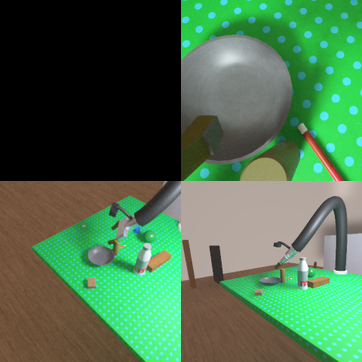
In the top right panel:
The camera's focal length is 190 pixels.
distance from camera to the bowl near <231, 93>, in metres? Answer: 0.220
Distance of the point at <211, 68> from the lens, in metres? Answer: 0.223
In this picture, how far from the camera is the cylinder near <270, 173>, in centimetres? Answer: 12.0
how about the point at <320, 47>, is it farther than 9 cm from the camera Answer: yes
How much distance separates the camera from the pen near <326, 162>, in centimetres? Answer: 18.2
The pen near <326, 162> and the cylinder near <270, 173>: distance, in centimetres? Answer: 8.5
